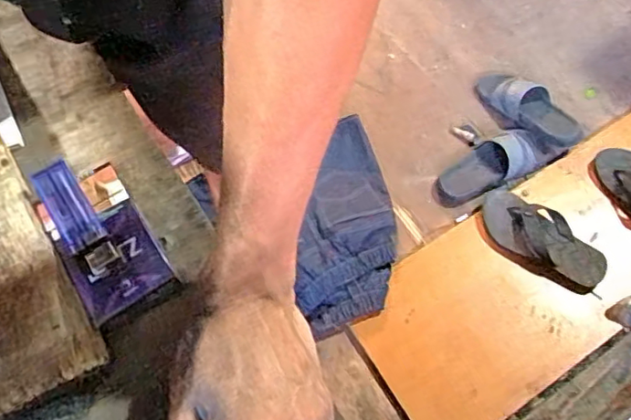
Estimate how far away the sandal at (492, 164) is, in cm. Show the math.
Edges: (432, 190), (533, 144)
Real size ≈ 25.5 cm
Apparent size = √((533 - 432)² + (190 - 144)²) = 111 px
Focal length ≈ 580 px
Distance = focal length × real size / apparent size = 580 × 25.5 / 111 = 133.2 cm
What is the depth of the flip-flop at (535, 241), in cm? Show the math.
Edges: (478, 211), (607, 271)
Real size ≈ 30.0 cm
Apparent size = √((607 - 478)² + (271 - 211)²) = 142 px
Distance = focal length × real size / apparent size = 580 × 30.0 / 142 = 122.5 cm
